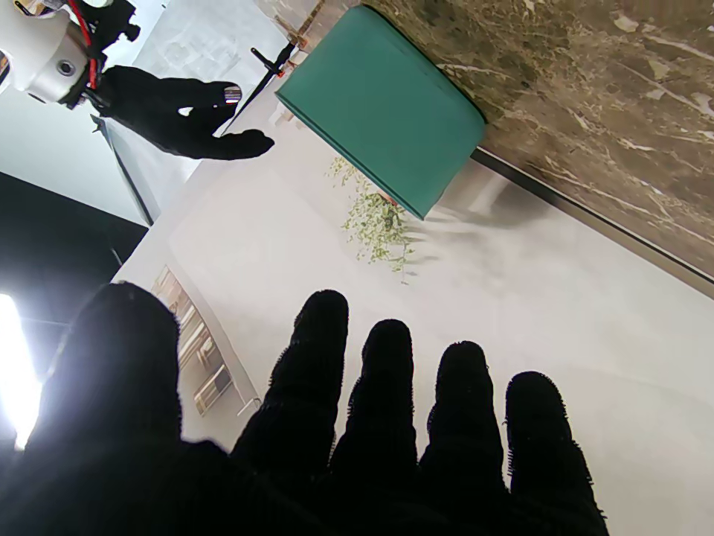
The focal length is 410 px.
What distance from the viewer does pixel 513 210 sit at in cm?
66.5

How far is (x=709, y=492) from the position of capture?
44.6 centimetres

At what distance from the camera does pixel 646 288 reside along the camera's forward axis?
53.9cm

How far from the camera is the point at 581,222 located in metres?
0.604

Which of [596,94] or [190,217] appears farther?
[190,217]

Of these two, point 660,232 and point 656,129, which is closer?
point 656,129

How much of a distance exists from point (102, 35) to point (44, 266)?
3.134 m

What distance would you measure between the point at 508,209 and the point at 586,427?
0.337m

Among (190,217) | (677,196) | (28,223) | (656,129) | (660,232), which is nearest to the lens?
(656,129)

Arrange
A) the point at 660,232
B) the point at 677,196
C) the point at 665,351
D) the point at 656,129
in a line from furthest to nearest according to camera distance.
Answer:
the point at 665,351
the point at 660,232
the point at 677,196
the point at 656,129

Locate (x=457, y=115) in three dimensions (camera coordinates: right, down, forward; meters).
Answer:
(0.119, -0.182, 0.490)

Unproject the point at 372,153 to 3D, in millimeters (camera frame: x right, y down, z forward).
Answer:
(17, -132, 474)

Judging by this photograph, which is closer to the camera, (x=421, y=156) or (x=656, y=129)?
(x=656, y=129)

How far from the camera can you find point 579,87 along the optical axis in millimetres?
323

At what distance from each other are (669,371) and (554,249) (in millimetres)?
212

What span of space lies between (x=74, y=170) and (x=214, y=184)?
2054mm

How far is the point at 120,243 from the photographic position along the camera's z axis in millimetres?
3128

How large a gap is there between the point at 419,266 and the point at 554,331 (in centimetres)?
24.3

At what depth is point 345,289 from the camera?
2.623 feet

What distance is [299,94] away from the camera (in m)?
0.447

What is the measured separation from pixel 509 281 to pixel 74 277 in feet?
10.493

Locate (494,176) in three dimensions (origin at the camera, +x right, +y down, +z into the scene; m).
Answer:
(0.232, -0.156, 0.699)

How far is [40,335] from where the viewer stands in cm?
261.9
